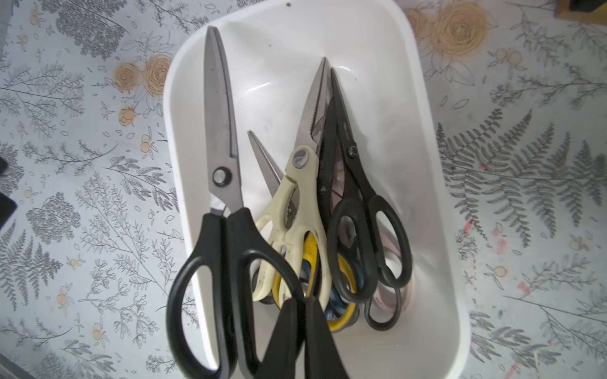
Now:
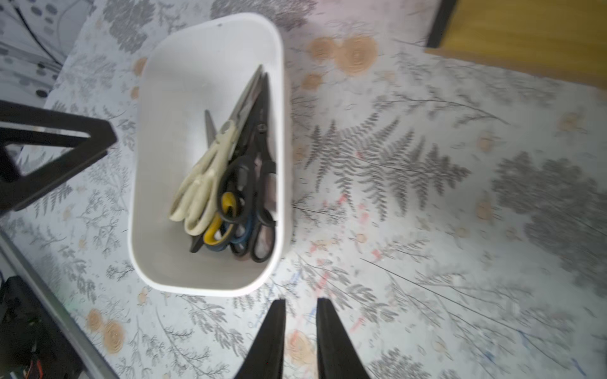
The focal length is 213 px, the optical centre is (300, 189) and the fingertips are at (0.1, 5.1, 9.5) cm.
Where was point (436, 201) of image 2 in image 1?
[594, 212]
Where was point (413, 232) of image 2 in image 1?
[569, 255]
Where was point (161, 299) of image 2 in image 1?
out of view
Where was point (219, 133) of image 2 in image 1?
[291, 167]
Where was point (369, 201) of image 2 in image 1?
[504, 224]
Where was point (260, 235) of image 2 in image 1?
[374, 294]
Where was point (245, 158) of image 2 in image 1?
[349, 202]
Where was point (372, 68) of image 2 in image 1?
[484, 47]
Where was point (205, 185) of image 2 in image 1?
[297, 249]
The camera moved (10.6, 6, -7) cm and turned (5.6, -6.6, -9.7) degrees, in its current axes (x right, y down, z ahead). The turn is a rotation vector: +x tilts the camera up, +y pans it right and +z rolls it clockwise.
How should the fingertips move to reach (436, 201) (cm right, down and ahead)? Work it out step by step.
Same point in image 1: (594, 212)
Lens distortion: small
Without the rotation = (594, 212) rotated by (-5.6, 6.6, 9.7) degrees = (678, 304)
Parallax in x = 678 - 436 = 242 px
Pixels from centre = 678 - 300 = 378 px
Depth = (focal length * move right - pixels from centre * move ahead) / parallax = (213 * 10.6 - 378 * (-7)) / 242 = (2257.8 - (-2646)) / 242 = 4903.8 / 242 = 20.3 cm
Right of the camera = (x - centre x) * depth / focal length = (436 - 300) * 20.3 / 213 = 13.0 cm
Down from the camera = (y - centre y) * depth / focal length = (201 - 189) * 20.3 / 213 = 1.1 cm
Offset = (right, down, depth) - fingertips = (13.0, 1.1, 20.3) - (0.1, 5.1, 9.5) = (12.9, -4.0, 10.8) cm
Is that point where the fingertips would close? no
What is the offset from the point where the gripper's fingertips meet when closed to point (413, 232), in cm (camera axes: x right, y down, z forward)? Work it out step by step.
Same point in image 1: (569, 255)
Lens distortion: small
Without the rotation = (569, 255) rotated by (-5.6, 6.6, 9.7) degrees = (640, 351)
Parallax in x = 640 - 413 = 227 px
Pixels from centre = 640 - 300 = 340 px
Depth = (focal length * move right - pixels from centre * move ahead) / parallax = (213 * 10.6 - 340 * (-7)) / 227 = (2257.8 - (-2380)) / 227 = 4637.8 / 227 = 20.4 cm
Right of the camera ~ 10.9 cm
Down from the camera ~ 3.9 cm
Offset = (right, down, depth) - fingertips = (10.9, 3.9, 20.4) - (0.1, 5.1, 9.5) = (10.8, -1.2, 10.9) cm
Is that point where the fingertips would close? no
